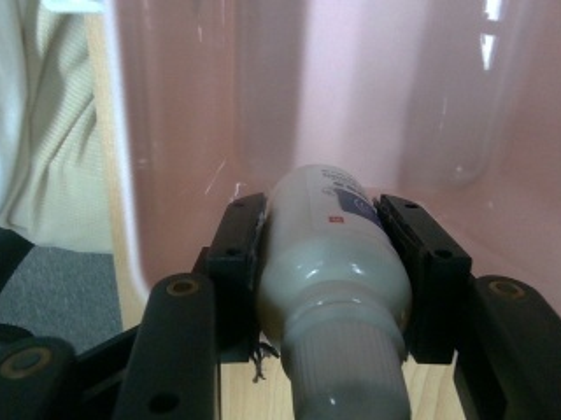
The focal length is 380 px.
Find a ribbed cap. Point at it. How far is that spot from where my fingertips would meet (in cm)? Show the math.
Where the fingertips would meet: pixel (313, 231), depth: about 11.2 cm
Ribbed cap: pixel (342, 371), depth: about 5.8 cm
Forward = object depth - fingertip depth = 5.8 - 11.2 = -5.4 cm
Right of the fingertips: about 0.0 cm
Down from the fingertips: about 1.8 cm
Total distance = sqrt(forward^2 + right^2 + down^2) = sqrt((-5.4)^2 + 0.0^2 + 1.8^2) = 5.7 cm
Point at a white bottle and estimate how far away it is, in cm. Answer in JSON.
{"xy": [333, 263], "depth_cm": 7.3}
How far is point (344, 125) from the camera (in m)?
0.207
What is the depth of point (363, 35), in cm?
18.9
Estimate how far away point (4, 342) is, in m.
0.275
